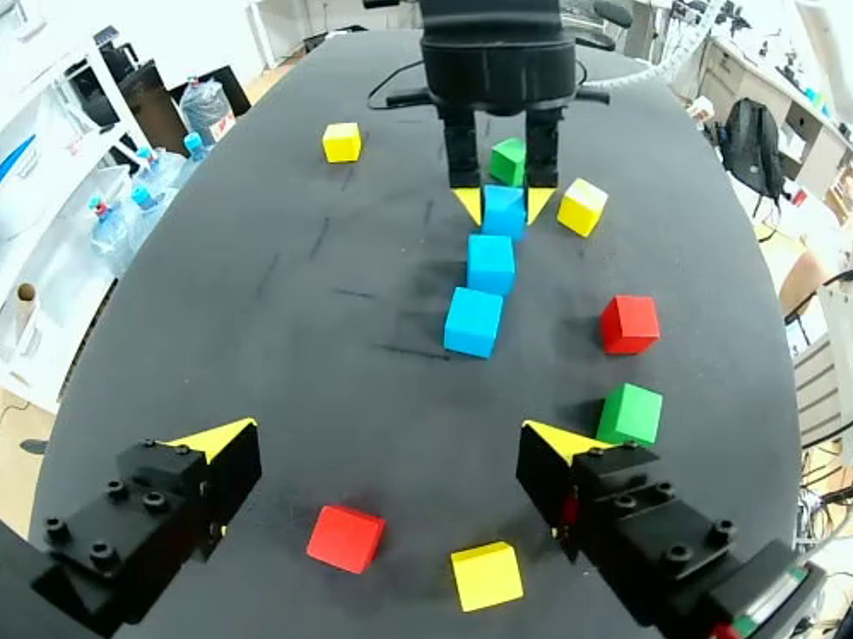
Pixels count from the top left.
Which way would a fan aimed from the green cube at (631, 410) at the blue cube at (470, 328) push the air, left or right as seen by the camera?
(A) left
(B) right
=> A
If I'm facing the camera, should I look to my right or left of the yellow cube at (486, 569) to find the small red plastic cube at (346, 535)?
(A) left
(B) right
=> B
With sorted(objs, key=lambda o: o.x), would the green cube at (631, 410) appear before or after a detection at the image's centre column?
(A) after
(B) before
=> A
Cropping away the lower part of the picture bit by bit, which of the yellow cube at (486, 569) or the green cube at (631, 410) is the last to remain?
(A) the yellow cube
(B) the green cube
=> B
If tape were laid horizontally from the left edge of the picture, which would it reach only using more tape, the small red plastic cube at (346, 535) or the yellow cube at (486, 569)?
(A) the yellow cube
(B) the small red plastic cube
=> A
